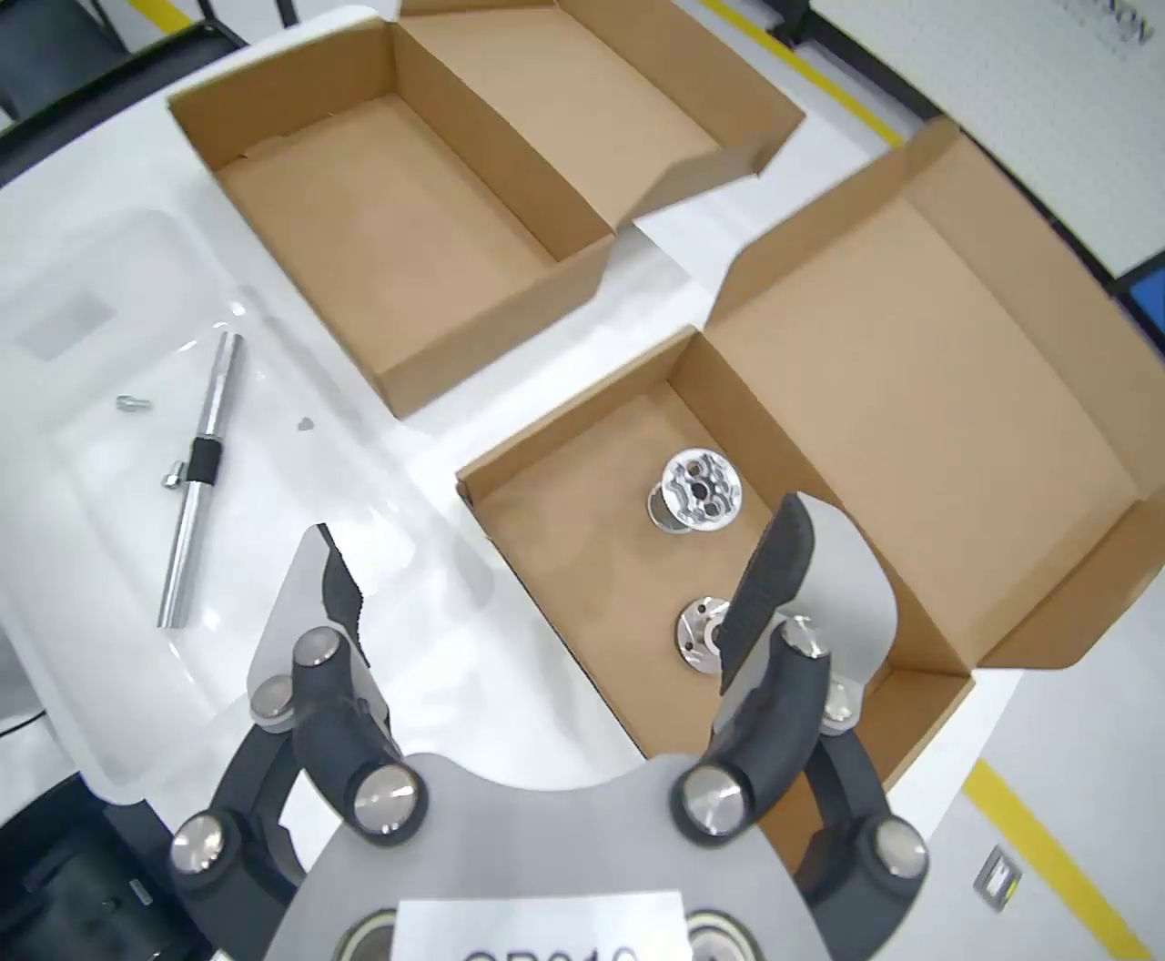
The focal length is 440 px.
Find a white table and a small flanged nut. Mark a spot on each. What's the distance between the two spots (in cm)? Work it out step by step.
White table: pixel (428, 456), depth ≈ 33.6 cm
Small flanged nut: pixel (696, 639), depth ≈ 30.1 cm
Difference across the image ≈ 23.5 cm
Depth difference = 33.6 − 30.1 = 3.5 cm
Total distance = √(difference across the image² + depth difference²) = √(23.5² + 3.5²) = 23.8 cm
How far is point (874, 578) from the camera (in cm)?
8.0
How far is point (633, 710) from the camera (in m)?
0.300
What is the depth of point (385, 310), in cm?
36.4
